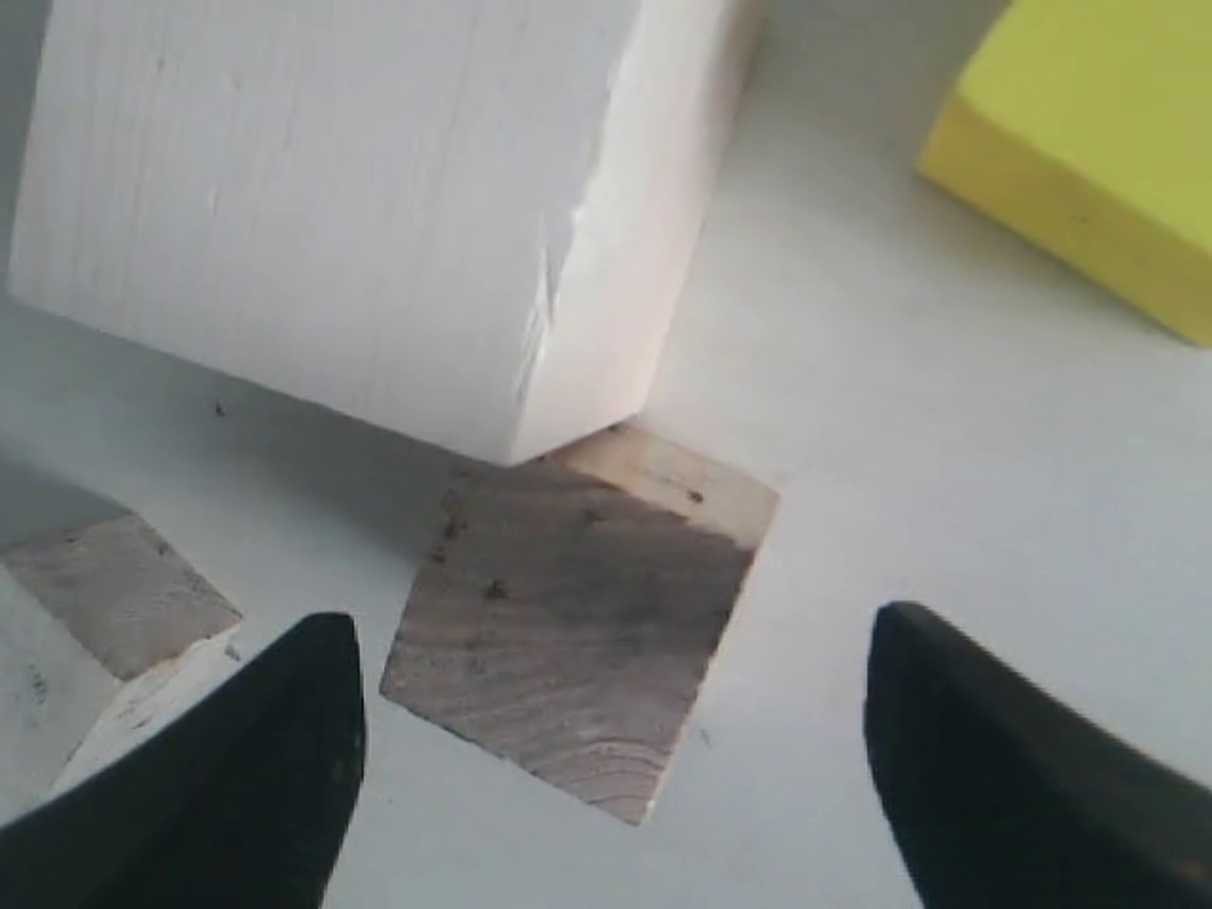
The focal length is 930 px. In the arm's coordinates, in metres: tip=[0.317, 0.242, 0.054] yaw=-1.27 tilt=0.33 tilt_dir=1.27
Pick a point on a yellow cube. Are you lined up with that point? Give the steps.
Yellow cube: pixel (1074, 127)
Going straight down, the gripper lands at: (648, 618)
Gap right in the image ≈ 0.051 m
Gap up in the image ≈ 0.070 m
Image right, in the arm's axes = (cos(yaw), sin(yaw)) = (cos(-1.27), sin(-1.27)) = (0.296, -0.955)
Image up, in the arm's axes = (-sin(yaw), cos(yaw)) = (0.955, 0.296)
Move = gap right · image right + gap up · image up = 0.051 · (0.296, -0.955) + 0.070 · (0.955, 0.296) = (0.082, -0.028) m
Goal = tip + move = (0.317, 0.242) + (0.082, -0.028) = (0.399, 0.214) m
Distance to move = √(0.082² + (-0.028)²) = 0.087 m
Lined up (within 0.02 m)? 0.087 ≥ 0.02, so no
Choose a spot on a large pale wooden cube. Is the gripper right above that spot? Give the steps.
Large pale wooden cube: pixel (413, 216)
Going straight down, the gripper lands at: (648, 618)
Gap right in the image ≈ -0.025 m
Gap up in the image ≈ 0.057 m
Image right, in the arm's axes = (cos(yaw), sin(yaw)) = (cos(-1.27), sin(-1.27)) = (0.296, -0.955)
Image up, in the arm's axes = (-sin(yaw), cos(yaw)) = (0.955, 0.296)
Move = gap right · image right + gap up · image up = -0.025 · (0.296, -0.955) + 0.057 · (0.955, 0.296) = (0.047, 0.041) m
Goal = tip + move = (0.317, 0.242) + (0.047, 0.041) = (0.364, 0.283) m
Distance to move = √(0.047² + 0.041²) = 0.062 m
Lined up (within 0.02 m)? 0.062 ≥ 0.02, so no
